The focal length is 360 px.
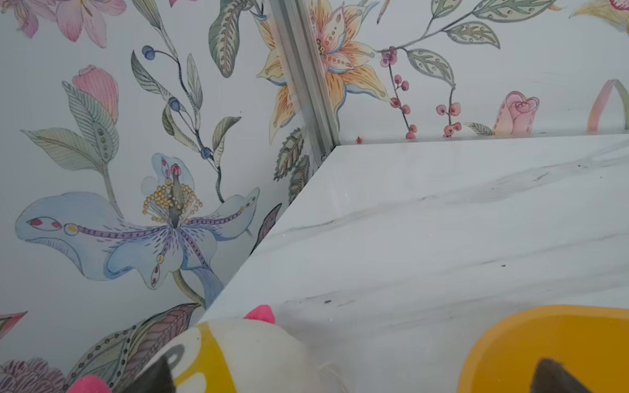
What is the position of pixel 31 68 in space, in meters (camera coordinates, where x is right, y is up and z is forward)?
(-0.196, 0.085, 0.274)

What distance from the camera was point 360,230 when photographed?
1.185 ft

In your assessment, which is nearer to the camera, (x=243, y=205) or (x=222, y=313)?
(x=222, y=313)

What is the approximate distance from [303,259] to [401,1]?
0.32m

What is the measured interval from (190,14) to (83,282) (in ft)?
0.83

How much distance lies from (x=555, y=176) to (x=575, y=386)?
322 millimetres

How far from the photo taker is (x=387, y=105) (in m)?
0.52

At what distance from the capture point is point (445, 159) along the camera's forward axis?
0.42m

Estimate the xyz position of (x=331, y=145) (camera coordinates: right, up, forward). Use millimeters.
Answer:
(30, 77, 574)

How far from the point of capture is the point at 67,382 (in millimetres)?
304

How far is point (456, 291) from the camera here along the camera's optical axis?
0.877 ft

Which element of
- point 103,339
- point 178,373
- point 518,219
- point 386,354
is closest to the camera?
point 178,373

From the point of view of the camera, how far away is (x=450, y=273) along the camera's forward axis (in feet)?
0.93

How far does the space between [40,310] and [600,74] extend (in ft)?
1.87

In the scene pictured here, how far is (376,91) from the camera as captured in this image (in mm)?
519

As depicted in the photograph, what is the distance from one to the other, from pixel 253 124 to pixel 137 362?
0.861 ft

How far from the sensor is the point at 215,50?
0.41 m

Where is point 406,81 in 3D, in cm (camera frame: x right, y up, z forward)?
(13.0, 15.1, 49.1)

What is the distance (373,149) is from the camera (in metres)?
0.50

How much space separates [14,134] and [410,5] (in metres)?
0.41

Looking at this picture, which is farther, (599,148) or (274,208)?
(274,208)

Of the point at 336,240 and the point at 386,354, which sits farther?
the point at 336,240

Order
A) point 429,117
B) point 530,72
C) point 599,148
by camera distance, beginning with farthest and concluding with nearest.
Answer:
1. point 429,117
2. point 530,72
3. point 599,148
